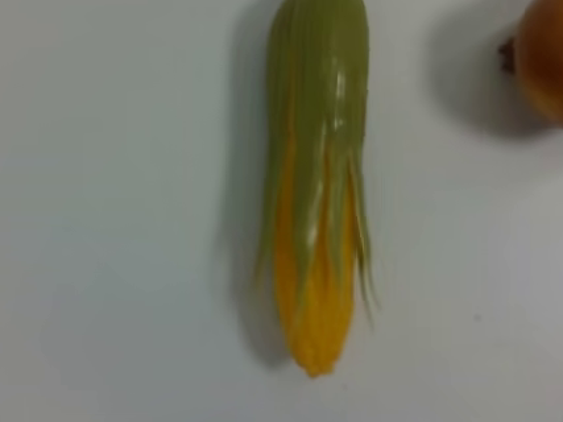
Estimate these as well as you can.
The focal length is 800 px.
Guess how far the surface at column 311, row 420 is from the lens. Answer in centimetres. Answer in JSON.
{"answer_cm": 39.5}
Guess how far the surface at column 13, row 13 is from the lens. Answer in centimetres. Answer in JSON.
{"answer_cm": 36.6}
Guess how far the surface at column 13, row 189 is from the lens. Answer in centimetres. Answer in JSON.
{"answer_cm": 36.9}
